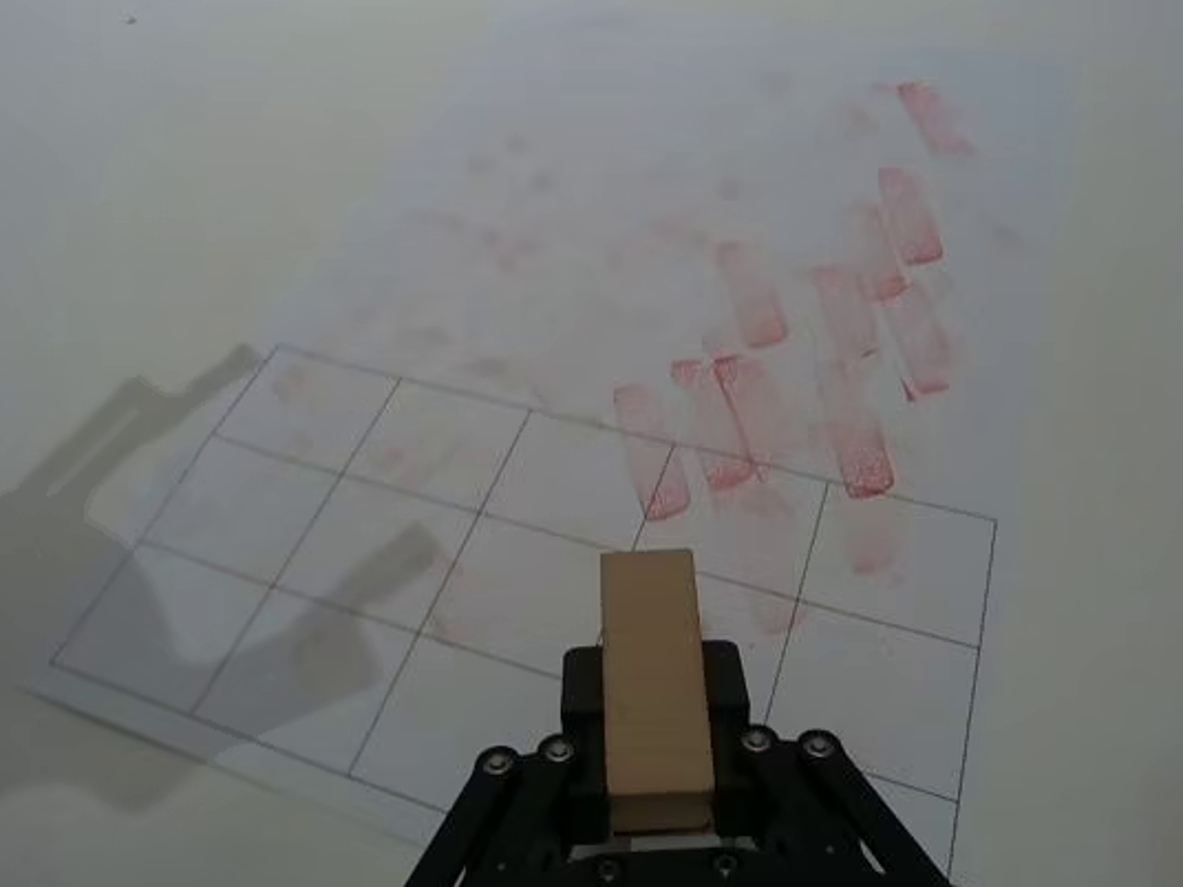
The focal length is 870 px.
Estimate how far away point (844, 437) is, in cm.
22.5
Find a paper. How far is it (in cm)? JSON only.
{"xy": [691, 287], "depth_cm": 25.7}
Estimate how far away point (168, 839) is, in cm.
18.8
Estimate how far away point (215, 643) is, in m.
0.21
